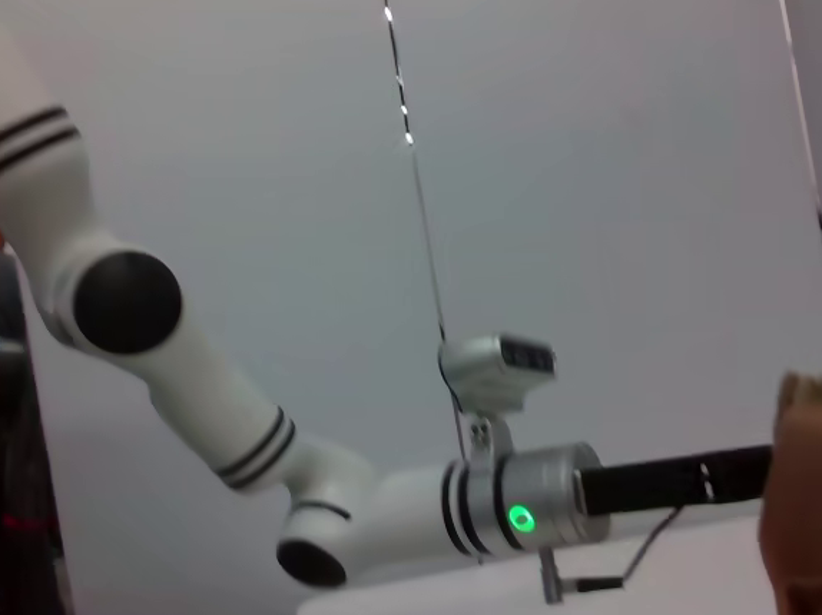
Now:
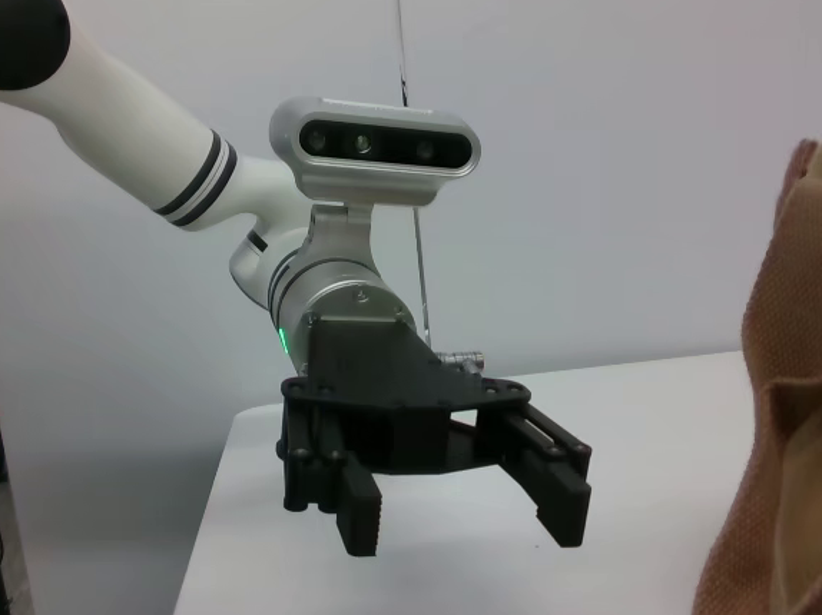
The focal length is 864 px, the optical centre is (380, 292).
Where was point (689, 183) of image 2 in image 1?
[702, 357]
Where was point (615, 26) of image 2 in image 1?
[616, 225]
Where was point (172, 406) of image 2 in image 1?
[239, 605]
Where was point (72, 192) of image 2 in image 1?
[143, 408]
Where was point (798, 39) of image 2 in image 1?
[782, 223]
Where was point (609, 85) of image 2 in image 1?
[617, 275]
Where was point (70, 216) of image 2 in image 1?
[142, 431]
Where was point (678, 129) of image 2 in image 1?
[685, 310]
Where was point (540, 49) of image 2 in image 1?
[552, 249]
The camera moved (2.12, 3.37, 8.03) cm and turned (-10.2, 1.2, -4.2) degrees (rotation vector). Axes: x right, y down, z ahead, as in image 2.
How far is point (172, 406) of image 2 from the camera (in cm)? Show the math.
Match in image 1: (239, 605)
Lens distortion: small
Corrected for the turn = (239, 605) rotated by (10.2, -1.2, 4.2) degrees = (211, 430)
Disparity in x = 211 - 172 = 39 px
Pixels from centre = 211 - 380 = -169 px
Depth = (focal length * move right - pixels from centre * move ahead) / disparity = (864 * 2.12 - (-169) * 8.03) / 39 = (1831.68 - (-1357.07)) / 39 = 3188.75 / 39 = 81.8 cm
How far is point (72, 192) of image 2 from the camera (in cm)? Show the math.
Match in image 1: (143, 408)
Lens distortion: small
Corrected for the turn = (143, 408) rotated by (10.2, -1.2, 4.2) degrees = (123, 236)
Disparity in x = 123 - 72 = 51 px
Pixels from centre = 123 - 380 = -257 px
Depth = (focal length * move right - pixels from centre * move ahead) / disparity = (864 * 2.12 - (-257) * 8.03) / 51 = (1831.68 - (-2063.71)) / 51 = 3895.39 / 51 = 76.4 cm
